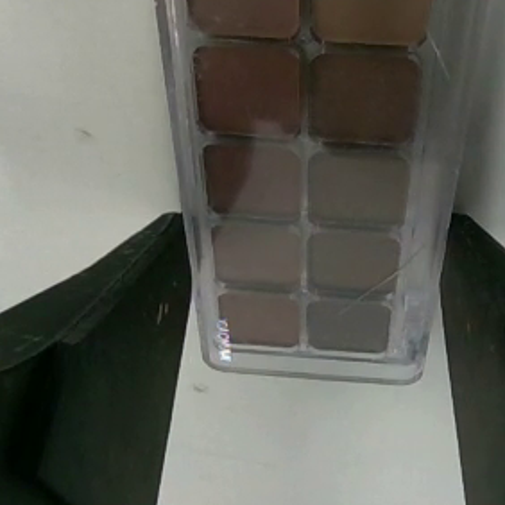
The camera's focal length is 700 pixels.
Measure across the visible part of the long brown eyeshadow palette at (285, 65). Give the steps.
Actual span ≈ 5.3 cm
Edges: (165, 59), (468, 76)
Span in the image = √((468 − 165)² + (76 − 59)²) = 303 px
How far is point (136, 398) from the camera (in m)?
0.107
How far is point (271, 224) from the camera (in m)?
0.139
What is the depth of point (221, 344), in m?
0.160
